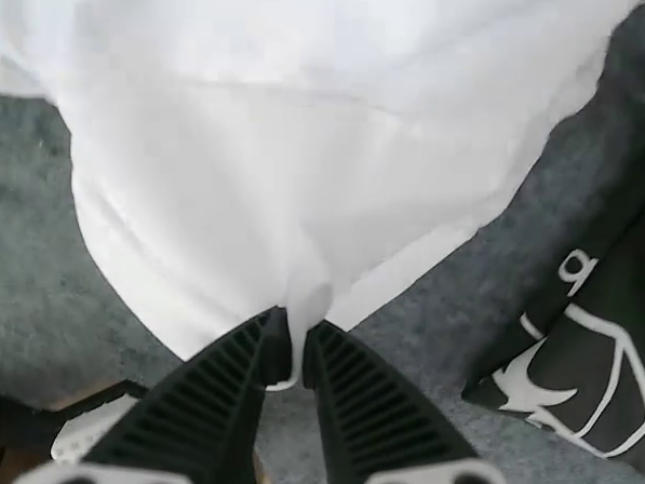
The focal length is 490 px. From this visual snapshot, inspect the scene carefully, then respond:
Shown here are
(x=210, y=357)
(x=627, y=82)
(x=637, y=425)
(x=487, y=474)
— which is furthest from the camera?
(x=637, y=425)

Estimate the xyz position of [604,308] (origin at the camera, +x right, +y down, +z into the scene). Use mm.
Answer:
(107, 25, 189)

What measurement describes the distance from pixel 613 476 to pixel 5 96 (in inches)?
13.52

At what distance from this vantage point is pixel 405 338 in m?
0.230

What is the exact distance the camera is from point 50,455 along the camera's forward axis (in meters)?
0.261

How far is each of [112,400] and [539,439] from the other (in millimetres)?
221

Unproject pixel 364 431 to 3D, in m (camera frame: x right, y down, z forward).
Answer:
(0.008, 0.034, 0.089)

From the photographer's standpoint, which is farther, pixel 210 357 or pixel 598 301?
pixel 598 301

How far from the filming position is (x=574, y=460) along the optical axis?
0.868 feet

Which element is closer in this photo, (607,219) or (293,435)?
(607,219)

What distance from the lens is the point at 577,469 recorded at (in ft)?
0.879

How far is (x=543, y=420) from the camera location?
22.3cm

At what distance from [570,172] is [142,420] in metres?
0.169

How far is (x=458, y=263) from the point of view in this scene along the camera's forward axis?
208 mm

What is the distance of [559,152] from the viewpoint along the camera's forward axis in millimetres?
182

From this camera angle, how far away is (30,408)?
0.267 meters

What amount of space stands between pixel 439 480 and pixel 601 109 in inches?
5.99

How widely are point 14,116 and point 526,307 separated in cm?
22.3

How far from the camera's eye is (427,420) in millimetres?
91

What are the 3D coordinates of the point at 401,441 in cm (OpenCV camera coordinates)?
(1.4, 3.5, 8.6)

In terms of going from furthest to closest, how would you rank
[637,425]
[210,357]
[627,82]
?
[637,425], [627,82], [210,357]

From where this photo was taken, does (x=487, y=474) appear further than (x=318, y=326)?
No

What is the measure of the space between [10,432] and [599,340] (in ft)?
0.929
